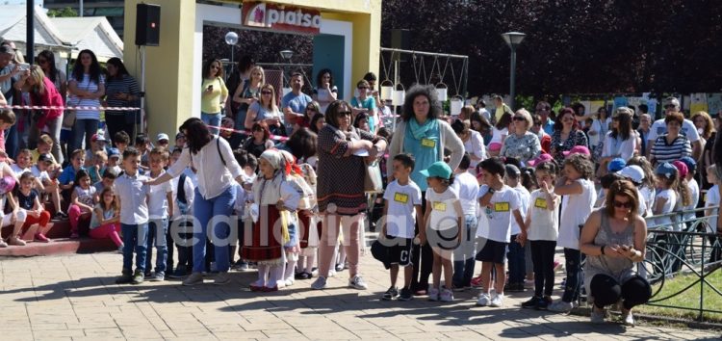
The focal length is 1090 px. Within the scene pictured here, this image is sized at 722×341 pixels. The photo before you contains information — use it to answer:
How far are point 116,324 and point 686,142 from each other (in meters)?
9.20

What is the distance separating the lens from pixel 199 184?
10719 mm

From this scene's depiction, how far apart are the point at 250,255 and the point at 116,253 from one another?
3085mm

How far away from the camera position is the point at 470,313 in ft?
30.9

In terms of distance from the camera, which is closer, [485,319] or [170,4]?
[485,319]

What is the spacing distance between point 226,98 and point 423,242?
7.51m

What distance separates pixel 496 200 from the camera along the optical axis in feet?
32.7

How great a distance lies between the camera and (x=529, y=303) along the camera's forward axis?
9.71 meters

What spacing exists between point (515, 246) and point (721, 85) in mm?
29335

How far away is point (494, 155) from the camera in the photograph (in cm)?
1481

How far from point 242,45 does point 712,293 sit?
4338 cm

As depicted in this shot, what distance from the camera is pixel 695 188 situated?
42.7 feet

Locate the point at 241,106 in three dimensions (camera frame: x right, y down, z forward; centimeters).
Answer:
(-184, -98, 1667)

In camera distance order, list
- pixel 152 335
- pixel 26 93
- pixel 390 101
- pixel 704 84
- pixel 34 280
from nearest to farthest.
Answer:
pixel 152 335
pixel 34 280
pixel 26 93
pixel 390 101
pixel 704 84

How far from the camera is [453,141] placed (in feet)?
34.9

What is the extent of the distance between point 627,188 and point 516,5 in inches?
1515

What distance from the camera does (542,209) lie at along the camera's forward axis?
9.87 meters

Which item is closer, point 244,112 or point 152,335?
point 152,335

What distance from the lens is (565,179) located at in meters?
9.62

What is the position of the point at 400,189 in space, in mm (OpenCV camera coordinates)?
(371, 174, 10102)

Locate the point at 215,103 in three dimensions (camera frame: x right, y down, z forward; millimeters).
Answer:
(-2216, -1016, 16531)

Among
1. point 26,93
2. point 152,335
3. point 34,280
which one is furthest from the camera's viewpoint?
point 26,93

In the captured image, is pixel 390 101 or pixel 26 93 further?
pixel 390 101
